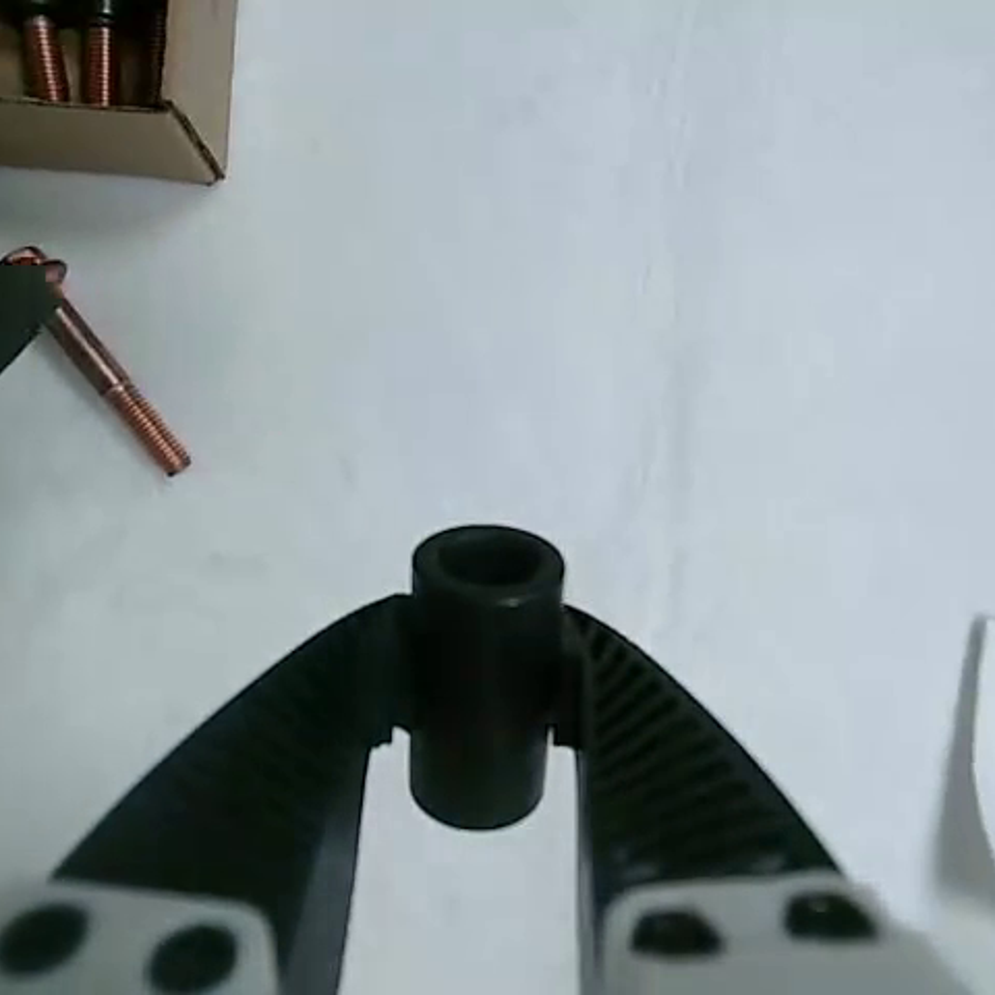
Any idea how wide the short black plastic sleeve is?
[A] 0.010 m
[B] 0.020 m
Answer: B
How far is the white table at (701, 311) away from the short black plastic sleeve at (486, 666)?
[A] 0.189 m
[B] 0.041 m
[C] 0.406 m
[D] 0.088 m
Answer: A
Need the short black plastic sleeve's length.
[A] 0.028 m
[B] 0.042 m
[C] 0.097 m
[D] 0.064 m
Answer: B
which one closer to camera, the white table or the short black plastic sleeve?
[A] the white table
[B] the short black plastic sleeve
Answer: B
